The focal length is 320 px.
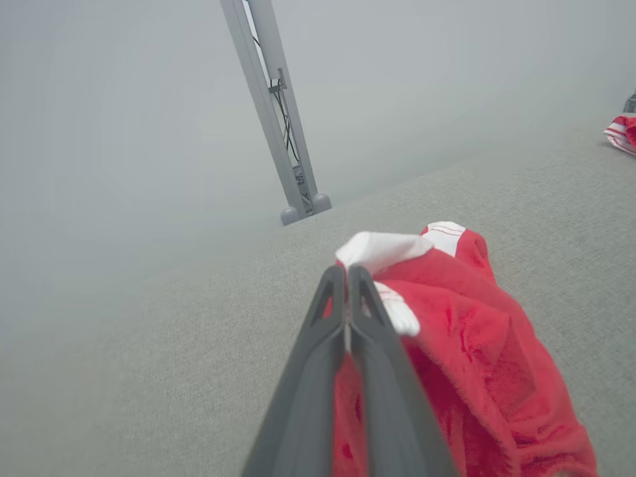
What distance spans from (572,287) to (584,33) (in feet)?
2.629

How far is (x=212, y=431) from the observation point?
23.2 centimetres

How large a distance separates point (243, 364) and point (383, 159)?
1.936ft

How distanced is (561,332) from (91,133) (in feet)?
2.211

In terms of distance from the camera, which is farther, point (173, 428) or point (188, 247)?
point (188, 247)

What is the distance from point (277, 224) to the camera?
2.417 ft

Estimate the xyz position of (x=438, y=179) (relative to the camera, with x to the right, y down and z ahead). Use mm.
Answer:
(166, -81, 438)

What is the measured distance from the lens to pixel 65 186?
57.8 centimetres

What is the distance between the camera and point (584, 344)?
0.209 meters

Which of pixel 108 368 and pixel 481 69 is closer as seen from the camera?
pixel 108 368

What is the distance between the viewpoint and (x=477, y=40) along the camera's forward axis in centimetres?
64.8

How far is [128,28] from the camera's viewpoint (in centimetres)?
49.6

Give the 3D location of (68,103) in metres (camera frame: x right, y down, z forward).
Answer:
(-0.372, -0.203, 0.520)

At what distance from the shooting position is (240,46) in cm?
54.8

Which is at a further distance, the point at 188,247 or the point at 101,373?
the point at 188,247

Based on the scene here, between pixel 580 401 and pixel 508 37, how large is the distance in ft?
2.468

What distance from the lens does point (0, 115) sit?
502mm

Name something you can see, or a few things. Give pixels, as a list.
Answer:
- shorts (491, 370)
